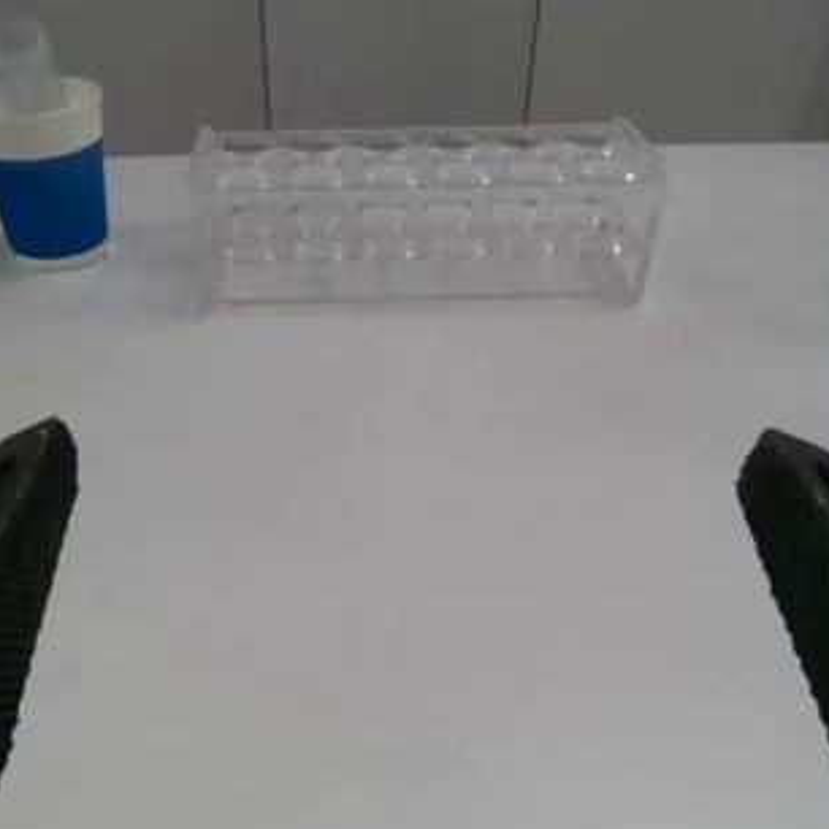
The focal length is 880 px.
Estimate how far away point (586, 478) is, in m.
0.357
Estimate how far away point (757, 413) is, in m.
0.389
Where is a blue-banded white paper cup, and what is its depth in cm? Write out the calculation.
Position in the image: (36, 147)
Opposite edges: (30, 113), (47, 267)
Size in pixels = √((47 − 30)² + (267 − 113)²) = 155 px
Real size ≈ 8.5 cm
Distance = focal length × real size ÷ size in pixels = 880 × 8.5 ÷ 155 = 48.3 cm
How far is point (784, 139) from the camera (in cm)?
111.2
